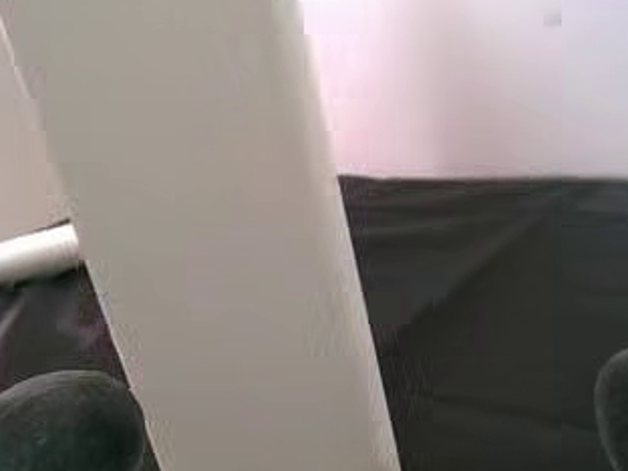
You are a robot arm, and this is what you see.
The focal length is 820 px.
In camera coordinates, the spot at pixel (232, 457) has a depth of 14 cm.
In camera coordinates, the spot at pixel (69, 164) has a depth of 12 cm.
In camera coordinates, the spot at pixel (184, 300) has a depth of 13 cm.
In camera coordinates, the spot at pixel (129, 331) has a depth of 13 cm.
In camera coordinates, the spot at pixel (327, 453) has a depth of 14 cm.
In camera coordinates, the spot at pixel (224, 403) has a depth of 14 cm.
